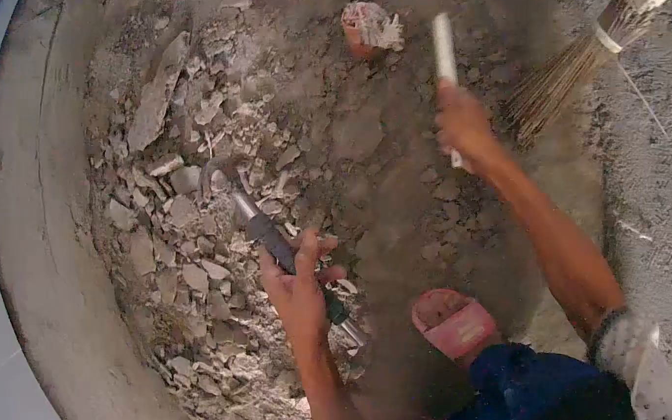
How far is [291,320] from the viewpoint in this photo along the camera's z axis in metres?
0.304

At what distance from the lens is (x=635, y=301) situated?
0.308 meters

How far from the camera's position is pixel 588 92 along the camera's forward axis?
0.375m

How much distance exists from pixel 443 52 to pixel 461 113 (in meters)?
0.102

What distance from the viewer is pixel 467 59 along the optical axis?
40.4 centimetres

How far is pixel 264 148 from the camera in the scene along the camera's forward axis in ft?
1.518

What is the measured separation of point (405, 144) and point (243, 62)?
0.307 meters

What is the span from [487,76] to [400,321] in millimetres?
432

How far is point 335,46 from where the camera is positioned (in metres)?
0.434

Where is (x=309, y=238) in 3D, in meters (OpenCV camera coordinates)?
(-0.029, 0.031, 0.334)

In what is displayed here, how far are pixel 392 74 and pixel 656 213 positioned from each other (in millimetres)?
468

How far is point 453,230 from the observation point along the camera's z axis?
440mm

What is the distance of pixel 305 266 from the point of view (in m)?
0.323

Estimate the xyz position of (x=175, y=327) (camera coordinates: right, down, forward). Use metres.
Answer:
(-0.343, 0.226, 0.529)

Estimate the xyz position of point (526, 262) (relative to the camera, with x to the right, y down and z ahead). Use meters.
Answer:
(0.319, 0.085, 0.431)

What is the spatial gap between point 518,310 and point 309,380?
381mm

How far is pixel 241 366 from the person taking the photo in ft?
1.673
